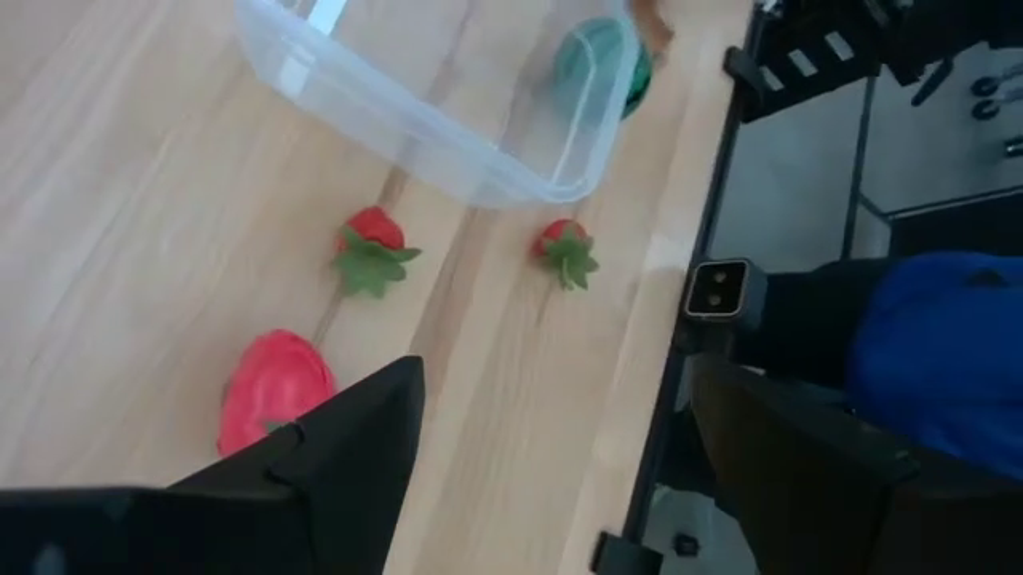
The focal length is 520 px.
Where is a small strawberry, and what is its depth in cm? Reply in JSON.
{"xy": [563, 246], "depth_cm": 30.5}
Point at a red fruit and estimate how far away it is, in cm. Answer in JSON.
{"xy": [282, 377], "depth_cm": 22.1}
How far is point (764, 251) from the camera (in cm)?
188.5
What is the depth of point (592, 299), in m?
0.344
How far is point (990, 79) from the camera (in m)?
3.044
